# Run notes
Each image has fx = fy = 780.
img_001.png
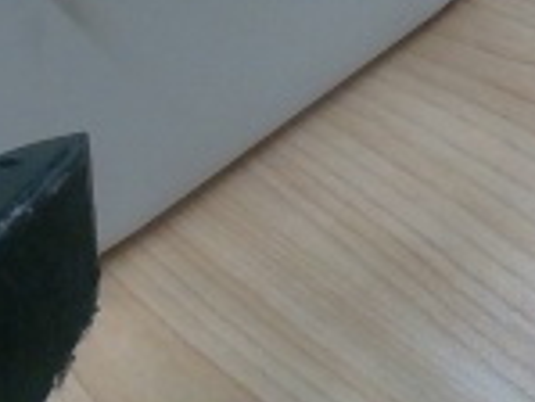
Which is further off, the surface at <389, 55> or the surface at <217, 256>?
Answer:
I'd go with the surface at <389, 55>.
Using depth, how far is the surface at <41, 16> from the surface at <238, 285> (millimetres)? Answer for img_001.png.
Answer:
roughly 69 mm
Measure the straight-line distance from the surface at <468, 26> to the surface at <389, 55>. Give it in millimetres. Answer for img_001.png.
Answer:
Roughly 25 mm.
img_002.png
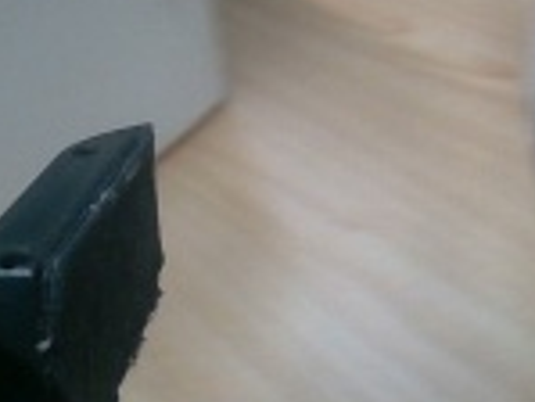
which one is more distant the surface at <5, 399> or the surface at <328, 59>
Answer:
The surface at <328, 59> is more distant.
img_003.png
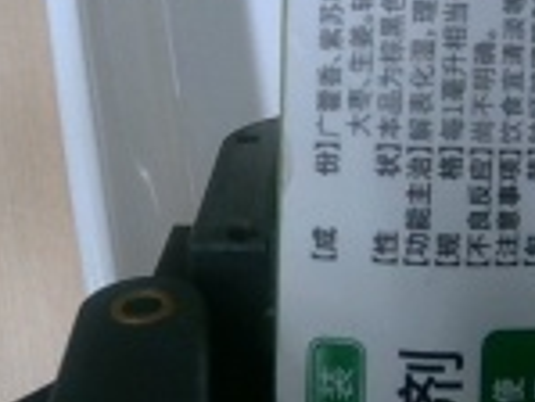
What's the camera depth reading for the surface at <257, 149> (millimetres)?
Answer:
Depth: 104 mm.
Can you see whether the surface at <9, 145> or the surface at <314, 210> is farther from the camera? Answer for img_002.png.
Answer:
The surface at <314, 210> is the farther one.
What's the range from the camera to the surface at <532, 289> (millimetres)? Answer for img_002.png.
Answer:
Roughly 237 mm from the viewpoint.
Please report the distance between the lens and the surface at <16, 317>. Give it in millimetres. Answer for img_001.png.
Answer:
It's 78 mm away.
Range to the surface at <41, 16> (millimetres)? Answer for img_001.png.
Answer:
It's about 134 mm away.
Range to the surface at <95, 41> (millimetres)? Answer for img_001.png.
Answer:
Depth: 144 mm.
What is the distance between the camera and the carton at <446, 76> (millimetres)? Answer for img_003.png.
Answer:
Roughly 70 mm from the viewpoint.
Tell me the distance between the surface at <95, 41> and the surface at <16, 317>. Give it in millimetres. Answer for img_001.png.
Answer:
Close to 78 mm.
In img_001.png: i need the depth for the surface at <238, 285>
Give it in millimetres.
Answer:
Estimated at 169 mm.
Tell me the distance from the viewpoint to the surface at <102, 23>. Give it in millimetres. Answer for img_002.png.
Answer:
231 mm or so.
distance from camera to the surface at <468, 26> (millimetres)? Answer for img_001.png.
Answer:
Depth: 217 mm.
